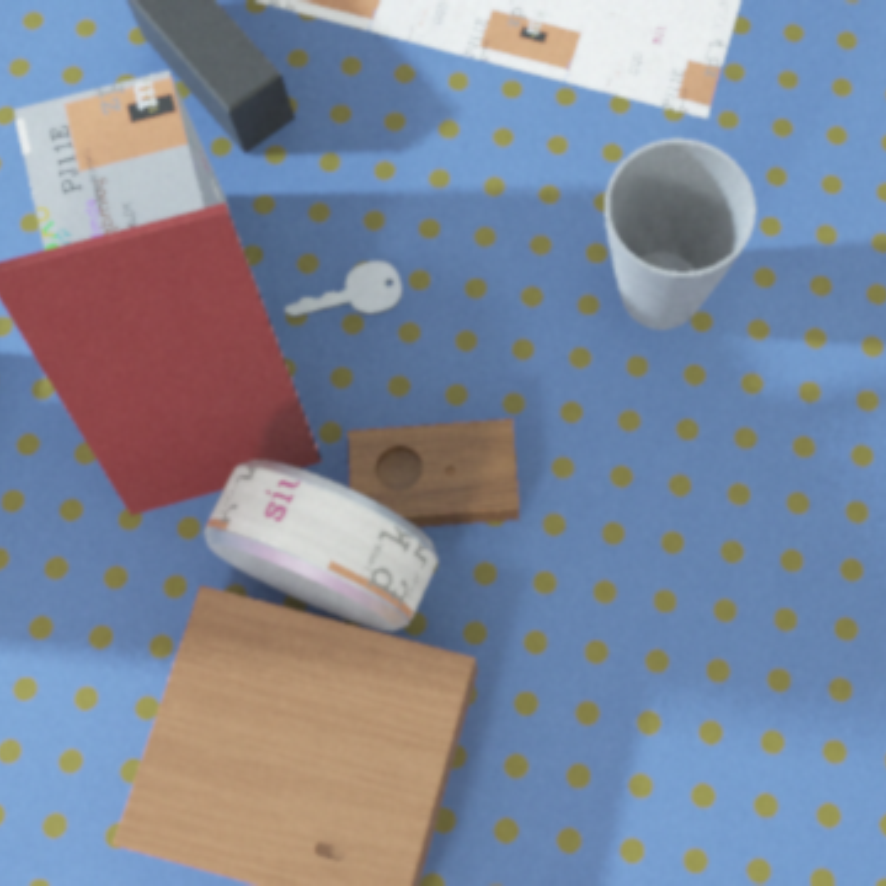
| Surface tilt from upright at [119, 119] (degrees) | 90 |
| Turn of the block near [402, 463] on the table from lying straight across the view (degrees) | 3 |
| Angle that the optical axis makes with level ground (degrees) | 73 |
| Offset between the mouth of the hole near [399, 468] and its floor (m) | 0.008 |
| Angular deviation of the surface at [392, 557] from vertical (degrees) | 41 |
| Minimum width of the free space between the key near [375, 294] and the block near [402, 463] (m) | 0.058 |
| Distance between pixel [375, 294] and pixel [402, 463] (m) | 0.081 |
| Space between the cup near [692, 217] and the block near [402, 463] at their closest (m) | 0.070 |
